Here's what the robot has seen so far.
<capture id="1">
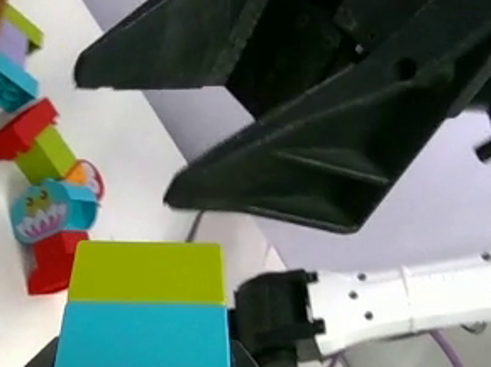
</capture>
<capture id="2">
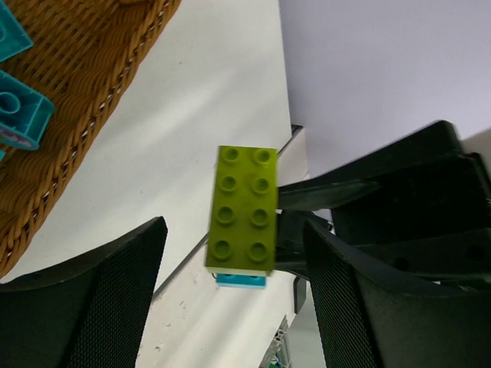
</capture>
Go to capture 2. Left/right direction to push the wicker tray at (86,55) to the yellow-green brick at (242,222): right.
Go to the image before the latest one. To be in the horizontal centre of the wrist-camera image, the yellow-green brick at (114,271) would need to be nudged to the right.
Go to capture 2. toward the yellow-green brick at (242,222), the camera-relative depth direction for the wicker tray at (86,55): closer
